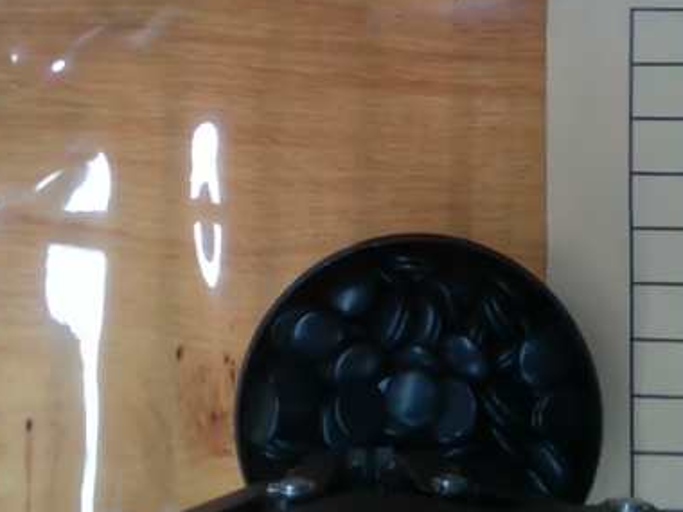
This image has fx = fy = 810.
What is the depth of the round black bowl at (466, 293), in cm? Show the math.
Physical size ≈ 12.6 cm
Edge pixels: (246, 352), (596, 374)
Size in the image = sqrt((596 - 246)^2 + (374 - 352)^2) = 351 px
Distance = focal length * physical size / size in the image = 810 * 12.6 / 351 = 29.1 cm
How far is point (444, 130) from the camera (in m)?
0.336
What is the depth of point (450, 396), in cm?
29.4
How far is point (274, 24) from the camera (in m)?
0.337
